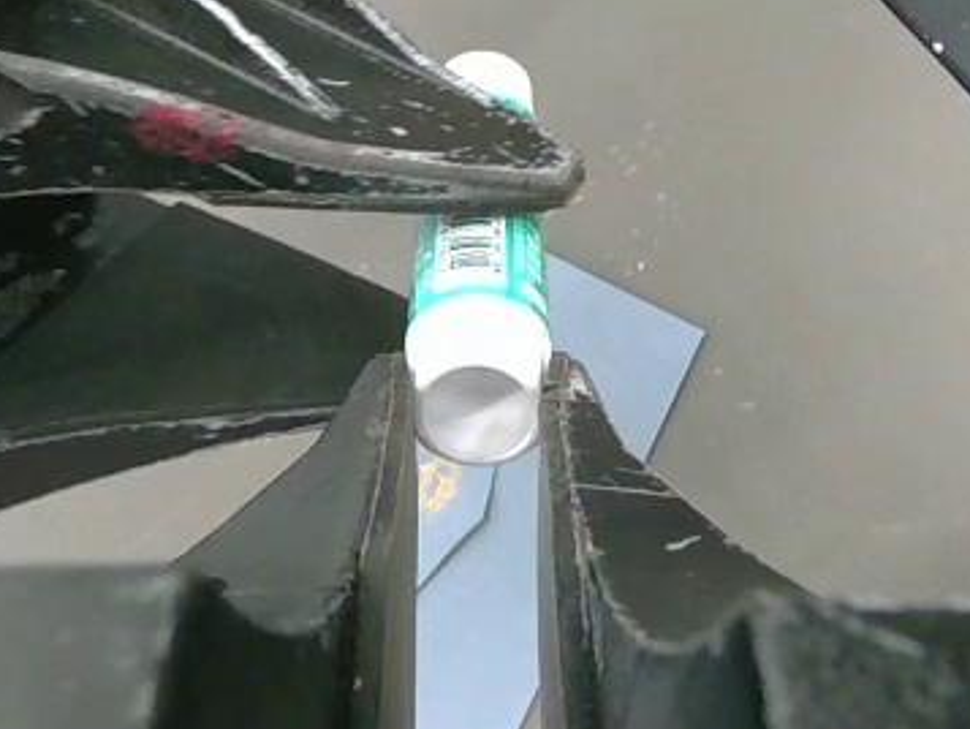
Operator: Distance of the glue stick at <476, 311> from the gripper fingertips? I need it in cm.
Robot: ~2 centimetres
